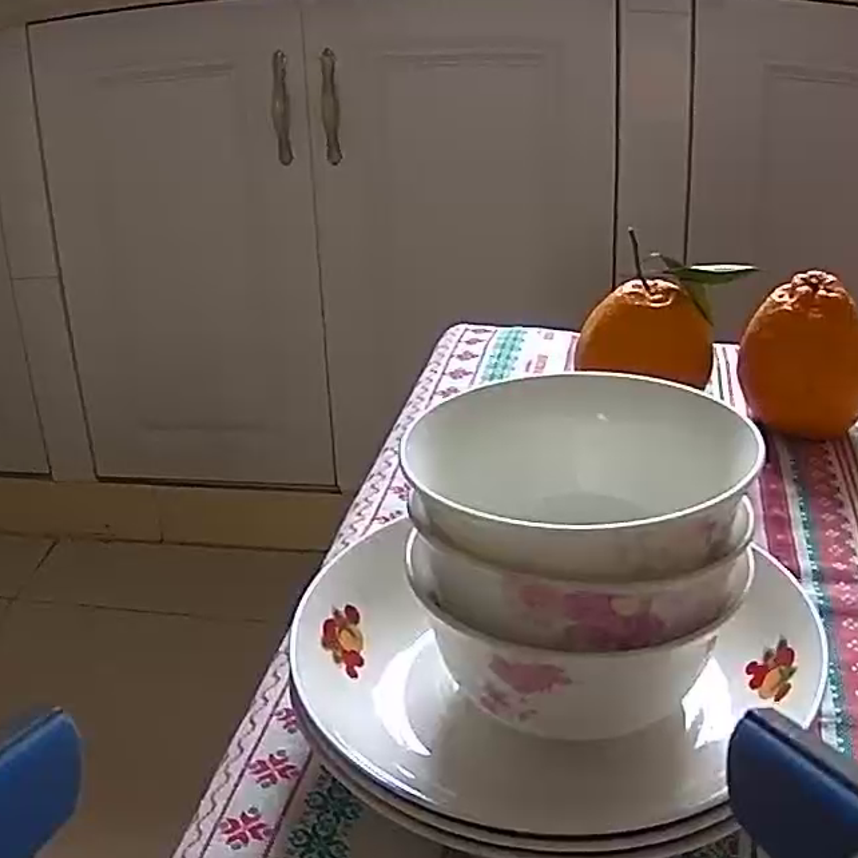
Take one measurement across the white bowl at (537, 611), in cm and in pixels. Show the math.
Physical span ≈ 9.7 cm
Opposite edges: (417, 589), (746, 592)
Span in the image = √((746 − 417)² + (592 − 589)²) = 329 px
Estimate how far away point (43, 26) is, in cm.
112.5
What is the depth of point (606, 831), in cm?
25.9
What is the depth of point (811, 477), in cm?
50.0
